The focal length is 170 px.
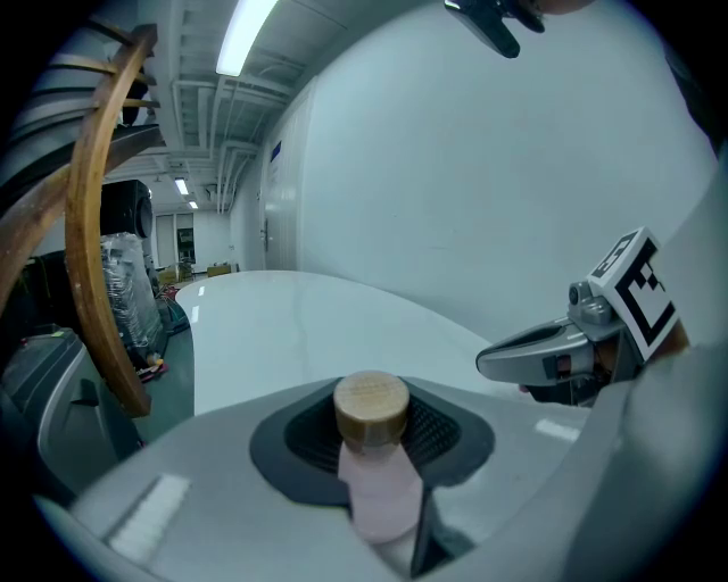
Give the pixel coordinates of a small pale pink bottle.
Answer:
(381, 490)

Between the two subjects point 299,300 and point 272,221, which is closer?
point 299,300

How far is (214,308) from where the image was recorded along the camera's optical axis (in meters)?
0.347

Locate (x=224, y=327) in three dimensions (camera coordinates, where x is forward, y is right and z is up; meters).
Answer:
(0.278, -0.282, -0.067)

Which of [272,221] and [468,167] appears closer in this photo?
[468,167]

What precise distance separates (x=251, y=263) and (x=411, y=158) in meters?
2.442

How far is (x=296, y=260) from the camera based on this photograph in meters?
0.999

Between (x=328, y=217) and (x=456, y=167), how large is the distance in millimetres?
562

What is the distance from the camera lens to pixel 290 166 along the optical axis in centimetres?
93.8

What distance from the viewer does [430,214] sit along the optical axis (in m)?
0.427

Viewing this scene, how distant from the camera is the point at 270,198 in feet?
4.252

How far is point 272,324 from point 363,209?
0.490 meters

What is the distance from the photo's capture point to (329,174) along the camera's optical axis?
26.84 inches

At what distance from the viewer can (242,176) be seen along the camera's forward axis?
7.327 feet

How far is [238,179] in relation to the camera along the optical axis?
2253 mm

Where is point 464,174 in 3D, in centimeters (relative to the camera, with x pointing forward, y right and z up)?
(34.1, 23.9, 29.8)

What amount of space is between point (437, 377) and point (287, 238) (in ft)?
3.945

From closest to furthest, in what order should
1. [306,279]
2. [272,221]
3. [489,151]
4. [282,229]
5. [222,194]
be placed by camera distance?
[489,151]
[306,279]
[282,229]
[272,221]
[222,194]

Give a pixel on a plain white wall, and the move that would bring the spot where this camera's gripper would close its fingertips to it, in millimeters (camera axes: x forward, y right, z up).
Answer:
(489, 194), offset (205, 274, 284)
